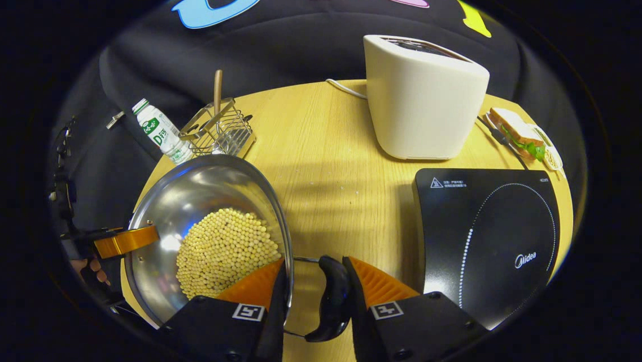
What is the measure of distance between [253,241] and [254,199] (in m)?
0.055

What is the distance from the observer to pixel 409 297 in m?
0.070

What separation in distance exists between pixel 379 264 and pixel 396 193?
0.325 ft

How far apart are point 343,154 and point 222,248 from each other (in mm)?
221

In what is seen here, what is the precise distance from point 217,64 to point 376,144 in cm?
57.0

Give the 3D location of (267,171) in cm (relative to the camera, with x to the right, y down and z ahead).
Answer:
(-8.3, -1.6, 27.9)

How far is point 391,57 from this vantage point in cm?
12.4

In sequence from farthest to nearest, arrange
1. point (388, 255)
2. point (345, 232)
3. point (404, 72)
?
point (345, 232)
point (388, 255)
point (404, 72)

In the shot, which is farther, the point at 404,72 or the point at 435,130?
the point at 435,130

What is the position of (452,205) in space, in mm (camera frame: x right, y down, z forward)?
(125, 26, 139)

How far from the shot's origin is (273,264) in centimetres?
12.3

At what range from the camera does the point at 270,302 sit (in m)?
0.073

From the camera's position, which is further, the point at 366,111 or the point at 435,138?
the point at 366,111

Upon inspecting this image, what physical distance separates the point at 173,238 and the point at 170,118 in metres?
0.605

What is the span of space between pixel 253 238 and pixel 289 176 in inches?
4.58

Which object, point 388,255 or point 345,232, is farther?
point 345,232

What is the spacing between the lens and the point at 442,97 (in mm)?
133

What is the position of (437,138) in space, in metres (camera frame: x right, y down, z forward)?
(0.141, -0.058, 0.183)

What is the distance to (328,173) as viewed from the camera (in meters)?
0.253

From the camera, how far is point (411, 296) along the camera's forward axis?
0.070 metres

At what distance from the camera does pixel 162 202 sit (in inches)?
7.28

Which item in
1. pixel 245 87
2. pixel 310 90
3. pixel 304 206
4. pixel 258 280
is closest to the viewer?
pixel 258 280

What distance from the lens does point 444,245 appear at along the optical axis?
122 mm
